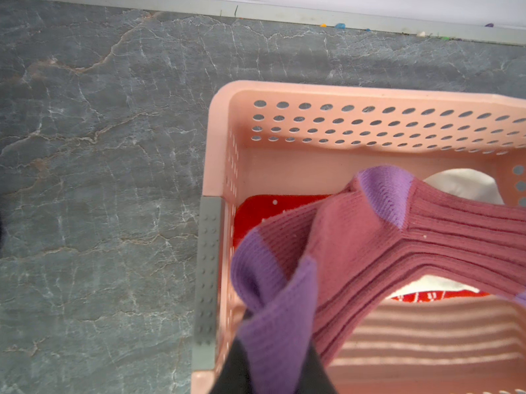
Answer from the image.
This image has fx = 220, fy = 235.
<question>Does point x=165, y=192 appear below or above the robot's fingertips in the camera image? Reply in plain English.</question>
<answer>Point x=165, y=192 appears above the robot's fingertips in the camera image.</answer>
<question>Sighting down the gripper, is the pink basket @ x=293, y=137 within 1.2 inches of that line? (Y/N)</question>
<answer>N.</answer>
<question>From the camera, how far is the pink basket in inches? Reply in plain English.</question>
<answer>Along the camera's viewing axis, the pink basket is 7.3 inches out.</answer>
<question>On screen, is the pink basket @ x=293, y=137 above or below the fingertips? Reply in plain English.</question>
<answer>The pink basket @ x=293, y=137 appears above the fingertips in the picture.</answer>
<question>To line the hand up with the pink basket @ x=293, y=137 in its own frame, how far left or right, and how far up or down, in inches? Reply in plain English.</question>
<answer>To center the pink basket @ x=293, y=137 on the tool axis, the gripper moves 0.9 inches to the right and 1.7 inches up.</answer>
